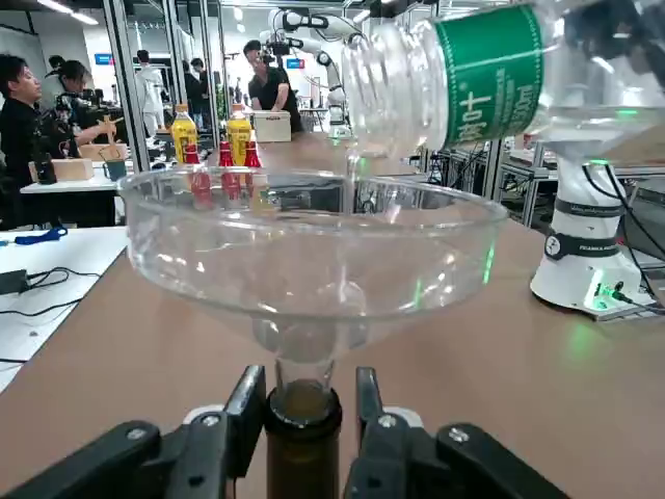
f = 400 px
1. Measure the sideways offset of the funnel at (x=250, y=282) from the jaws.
left by 1.2 centimeters
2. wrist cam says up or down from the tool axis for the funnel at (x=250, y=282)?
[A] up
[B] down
[A]
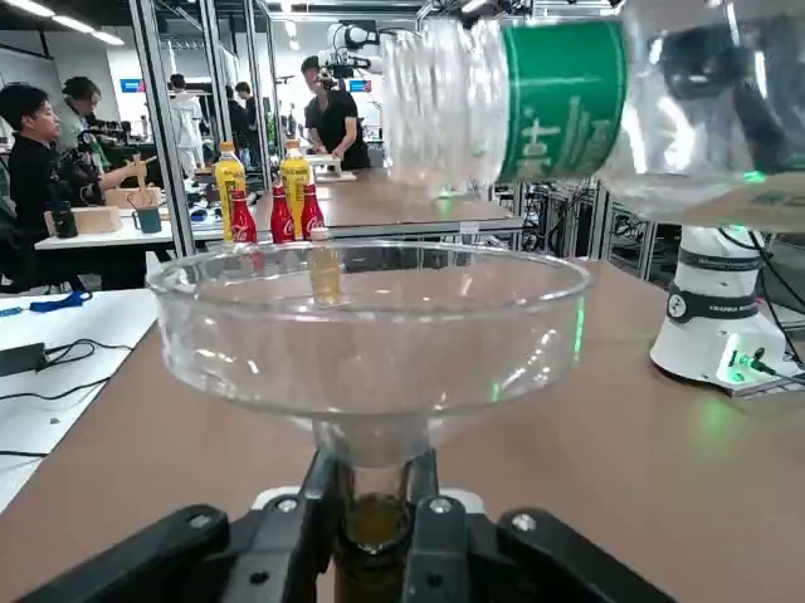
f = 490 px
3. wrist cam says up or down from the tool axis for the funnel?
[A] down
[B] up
[B]
